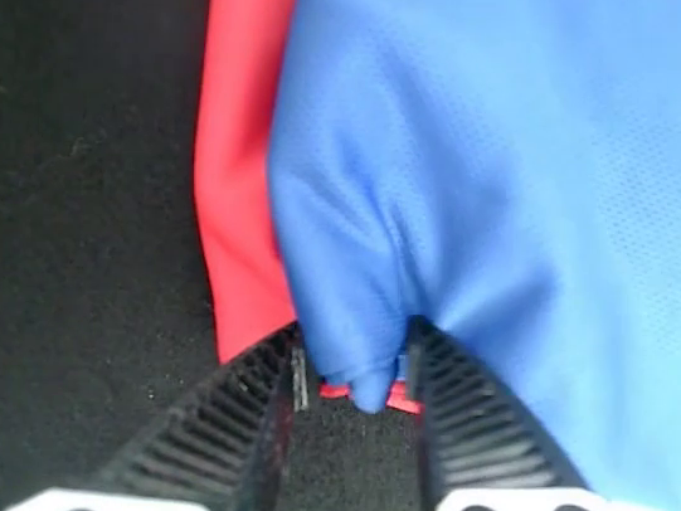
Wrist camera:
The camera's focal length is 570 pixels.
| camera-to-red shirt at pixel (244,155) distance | 13.7 cm |
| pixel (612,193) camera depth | 13.4 cm |
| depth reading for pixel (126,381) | 15.7 cm |
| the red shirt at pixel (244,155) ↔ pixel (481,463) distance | 8.6 cm |
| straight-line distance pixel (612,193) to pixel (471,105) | 4.0 cm |
